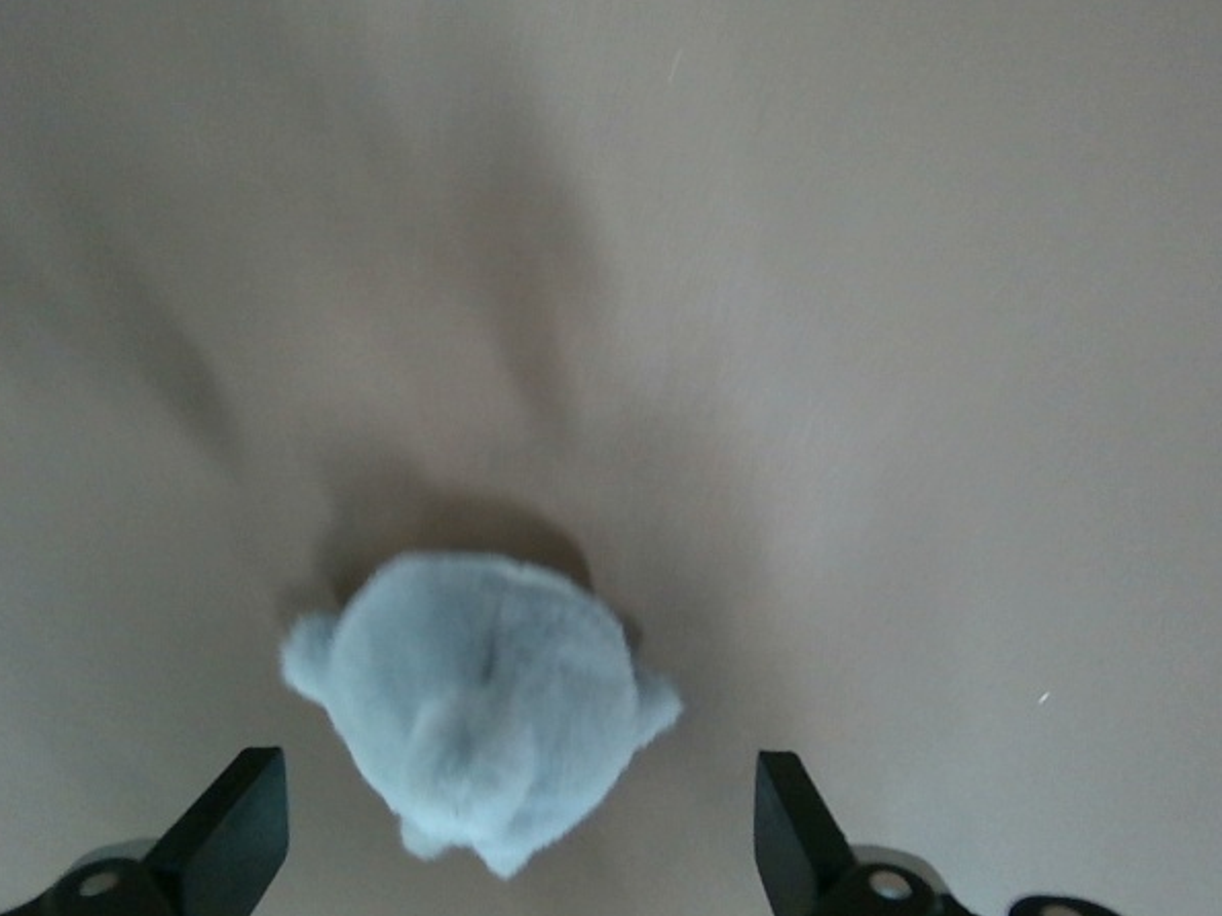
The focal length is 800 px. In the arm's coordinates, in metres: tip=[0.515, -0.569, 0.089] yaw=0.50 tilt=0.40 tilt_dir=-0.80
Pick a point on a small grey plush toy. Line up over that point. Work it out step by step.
Small grey plush toy: pixel (479, 687)
Spot straight below the gripper: (507, 631)
Error right in the image ≈ -0.008 m
Error up in the image ≈ -0.009 m
Image right, in the arm's axes = (cos(yaw), sin(yaw)) = (cos(0.50), sin(0.50)) = (0.878, 0.479)
Image up, in the arm's axes = (-sin(yaw), cos(yaw)) = (-0.479, 0.878)
Move = error right × image right + error up × image up = -0.008 × (0.878, 0.479) + (-0.009) × (-0.479, 0.878) = (-0.003, -0.012) m
Goal = tip + move = (0.515, -0.569) + (-0.003, -0.012) = (0.512, -0.581) m
Distance to move = √((-0.003)² + (-0.012)²) = 0.012 m
Lined up already (within 0.02 m)? 0.012 < 0.02, so yes
